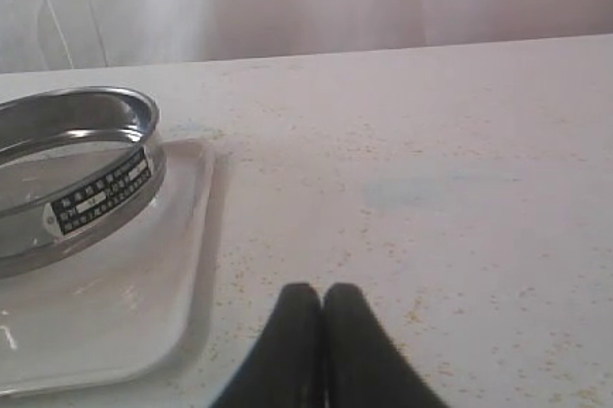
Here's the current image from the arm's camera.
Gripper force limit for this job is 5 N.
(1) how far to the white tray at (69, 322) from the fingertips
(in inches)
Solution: The white tray at (69, 322) lies roughly 13.2 inches from the fingertips.
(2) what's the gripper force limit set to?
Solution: 5 N
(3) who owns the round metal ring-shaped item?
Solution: Can't tell who owns it from the photo.
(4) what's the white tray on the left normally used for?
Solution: It's normally used to hold or carry items and keep them together.
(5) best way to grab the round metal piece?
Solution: Grip the rim gently, avoid denting it.
